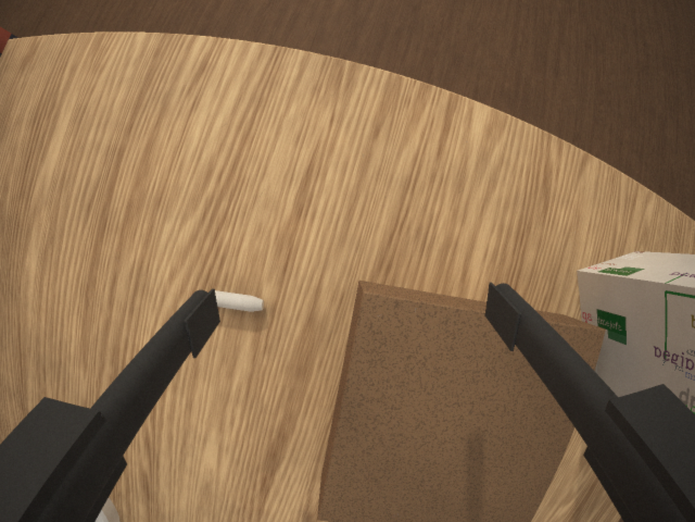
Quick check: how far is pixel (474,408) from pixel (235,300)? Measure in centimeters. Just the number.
14.7
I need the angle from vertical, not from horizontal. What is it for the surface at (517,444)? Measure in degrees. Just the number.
90
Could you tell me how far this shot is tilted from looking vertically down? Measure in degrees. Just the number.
3
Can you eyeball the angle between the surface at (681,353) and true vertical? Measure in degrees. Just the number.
0
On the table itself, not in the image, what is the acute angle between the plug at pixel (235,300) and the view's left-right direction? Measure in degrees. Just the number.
7
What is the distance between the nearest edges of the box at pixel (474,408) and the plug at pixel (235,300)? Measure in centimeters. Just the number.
5.4
